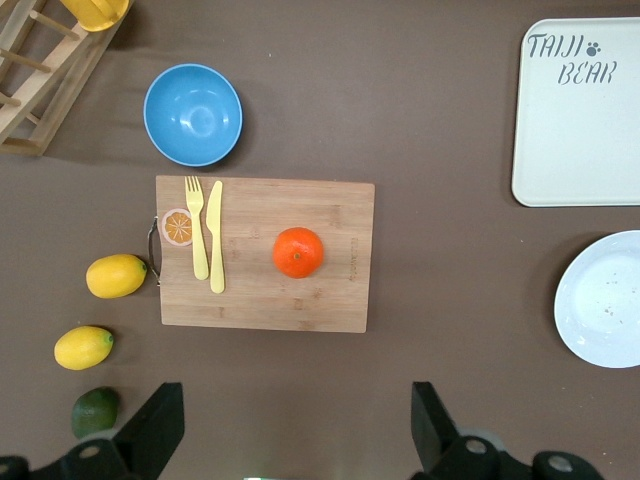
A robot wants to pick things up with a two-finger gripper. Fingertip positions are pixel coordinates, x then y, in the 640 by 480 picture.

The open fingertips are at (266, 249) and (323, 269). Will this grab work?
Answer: Yes

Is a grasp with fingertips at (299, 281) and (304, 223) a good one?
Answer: Yes

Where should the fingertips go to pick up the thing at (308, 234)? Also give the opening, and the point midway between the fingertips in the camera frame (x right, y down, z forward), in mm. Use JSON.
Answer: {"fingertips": [[268, 243], [327, 260]], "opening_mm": 90, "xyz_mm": [-37, 12, 572]}

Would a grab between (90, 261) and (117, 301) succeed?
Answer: Yes

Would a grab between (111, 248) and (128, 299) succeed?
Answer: Yes

